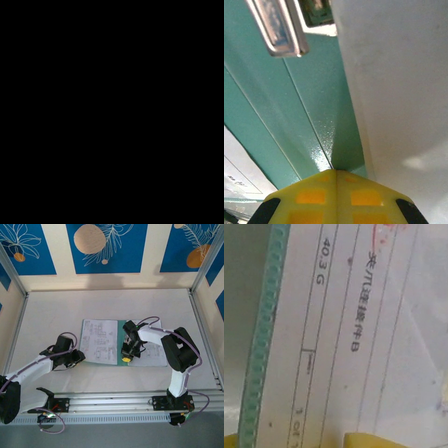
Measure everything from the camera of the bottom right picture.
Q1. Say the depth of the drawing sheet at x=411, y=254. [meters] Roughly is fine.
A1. 0.12 m

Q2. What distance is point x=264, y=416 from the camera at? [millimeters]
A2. 72 mm

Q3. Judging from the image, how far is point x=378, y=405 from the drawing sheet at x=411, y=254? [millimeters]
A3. 42 mm

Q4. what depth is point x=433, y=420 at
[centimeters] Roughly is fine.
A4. 16 cm

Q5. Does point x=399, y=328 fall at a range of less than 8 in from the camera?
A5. yes

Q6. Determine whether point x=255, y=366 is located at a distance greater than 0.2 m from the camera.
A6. no

